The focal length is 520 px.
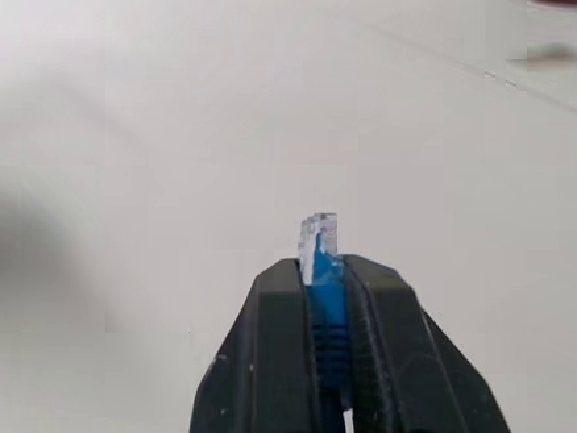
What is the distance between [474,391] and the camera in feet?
0.213

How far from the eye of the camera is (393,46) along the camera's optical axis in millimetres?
294

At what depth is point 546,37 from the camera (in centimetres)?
27.8

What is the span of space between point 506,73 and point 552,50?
2.9 cm

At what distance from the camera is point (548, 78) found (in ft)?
0.835

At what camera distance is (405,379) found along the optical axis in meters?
0.064

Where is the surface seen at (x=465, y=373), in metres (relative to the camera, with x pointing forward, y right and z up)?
(0.067, 0.023, -0.020)

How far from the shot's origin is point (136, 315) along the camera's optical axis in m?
0.189

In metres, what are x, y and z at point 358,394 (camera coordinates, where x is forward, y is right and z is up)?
(0.072, 0.010, -0.025)

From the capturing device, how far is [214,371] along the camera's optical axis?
0.230 ft

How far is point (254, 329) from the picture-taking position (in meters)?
0.071

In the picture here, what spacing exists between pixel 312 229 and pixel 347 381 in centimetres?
3.3

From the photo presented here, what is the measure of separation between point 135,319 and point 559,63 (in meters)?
0.232

